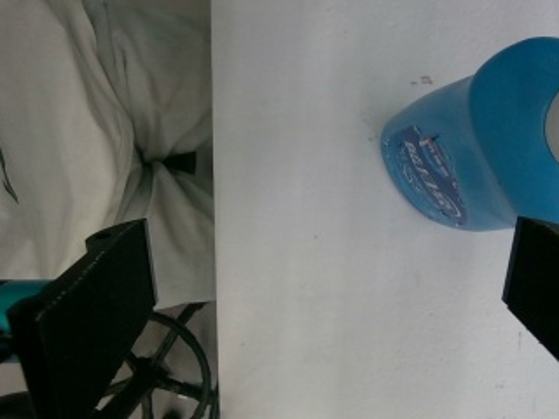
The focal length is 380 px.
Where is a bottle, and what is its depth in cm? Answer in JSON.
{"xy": [526, 142], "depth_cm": 12.6}
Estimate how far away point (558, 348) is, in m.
0.082
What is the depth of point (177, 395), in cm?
95.3
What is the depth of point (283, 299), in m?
0.303
